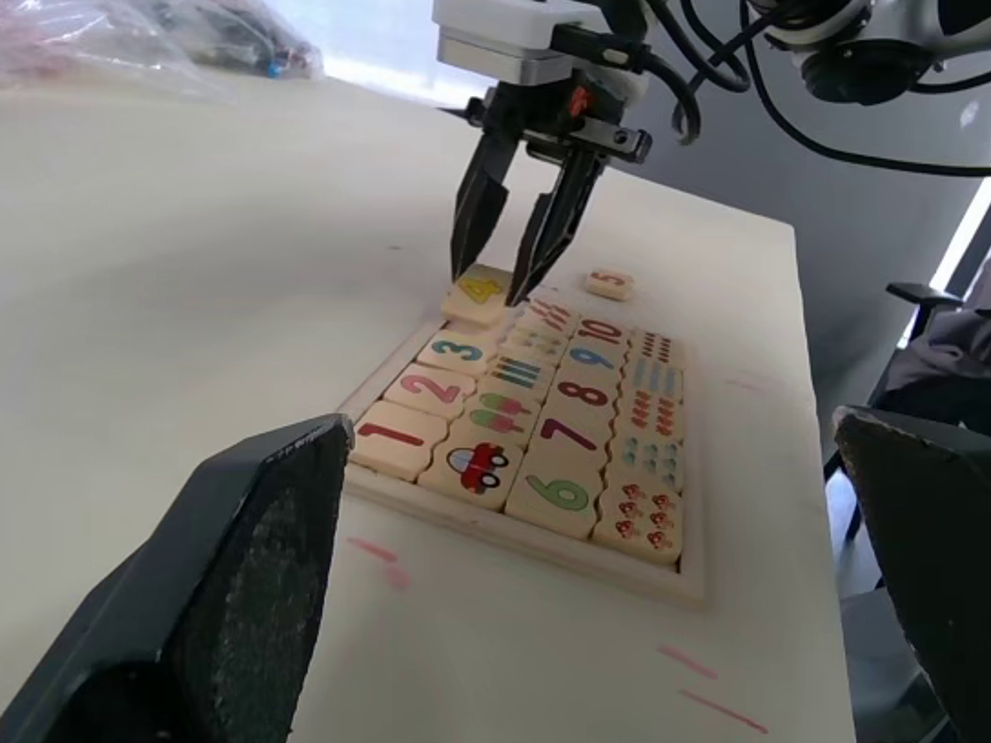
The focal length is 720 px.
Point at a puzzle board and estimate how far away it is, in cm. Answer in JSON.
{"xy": [534, 428], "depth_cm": 26.8}
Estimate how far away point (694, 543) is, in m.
0.236
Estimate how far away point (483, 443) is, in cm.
25.0
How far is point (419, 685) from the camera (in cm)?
16.2
